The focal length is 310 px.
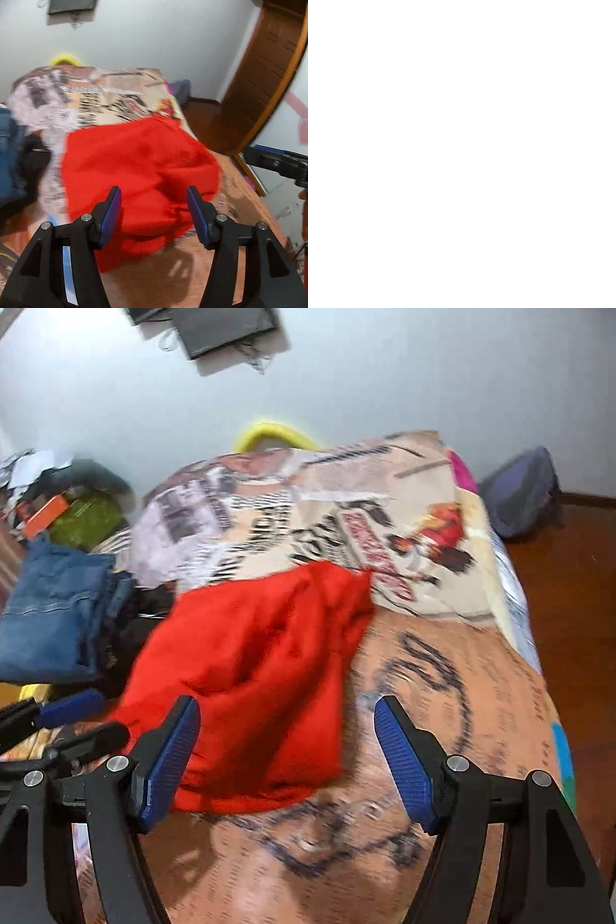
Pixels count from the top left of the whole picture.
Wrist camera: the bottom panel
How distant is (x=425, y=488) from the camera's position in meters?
0.563

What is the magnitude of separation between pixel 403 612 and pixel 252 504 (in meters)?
0.430

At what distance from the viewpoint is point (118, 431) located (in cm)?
120.0

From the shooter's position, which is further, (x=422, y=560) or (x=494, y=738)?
(x=422, y=560)

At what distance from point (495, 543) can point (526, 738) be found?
0.482m

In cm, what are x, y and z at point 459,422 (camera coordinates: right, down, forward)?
(70.8, -87.9, 108.9)

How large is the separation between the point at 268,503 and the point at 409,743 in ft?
2.045

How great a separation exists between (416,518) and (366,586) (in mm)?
309

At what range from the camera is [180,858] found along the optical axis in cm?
18.5

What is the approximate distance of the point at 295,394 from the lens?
1.100 m

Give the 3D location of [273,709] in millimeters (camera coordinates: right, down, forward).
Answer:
(-24, 69, 219)

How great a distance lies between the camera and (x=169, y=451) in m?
1.327

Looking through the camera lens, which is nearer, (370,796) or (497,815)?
(497,815)

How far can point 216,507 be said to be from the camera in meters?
0.642

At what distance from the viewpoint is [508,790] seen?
0.210ft

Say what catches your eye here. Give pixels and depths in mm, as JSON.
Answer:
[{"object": "purple bag", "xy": [521, 492], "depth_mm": 985}, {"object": "bedspread", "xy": [445, 694], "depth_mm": 254}]

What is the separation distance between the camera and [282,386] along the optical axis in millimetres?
1073

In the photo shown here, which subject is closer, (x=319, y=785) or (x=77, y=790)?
(x=77, y=790)
